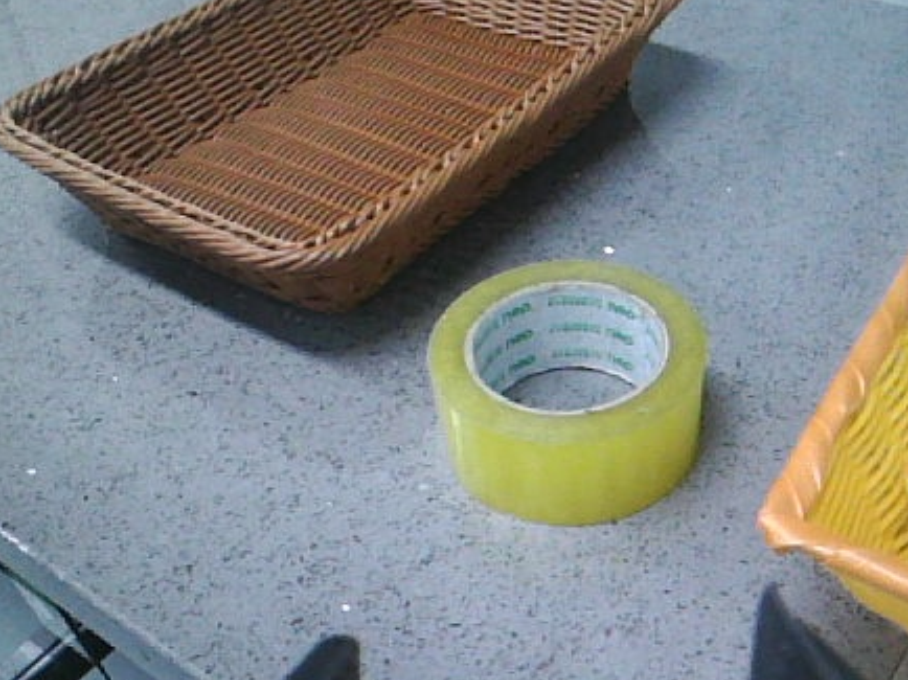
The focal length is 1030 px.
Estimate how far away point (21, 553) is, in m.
0.41
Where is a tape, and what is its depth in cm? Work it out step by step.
Location: (593, 465)
Edges: (434, 393), (701, 393)
Size in the image = 701 - 434 = 267 px
Physical size: about 10.3 cm
Depth = focal length * physical size / size in the image = 1030 * 10.3 / 267 = 39.7 cm
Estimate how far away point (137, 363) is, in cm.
48.9
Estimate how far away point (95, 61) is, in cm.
56.5
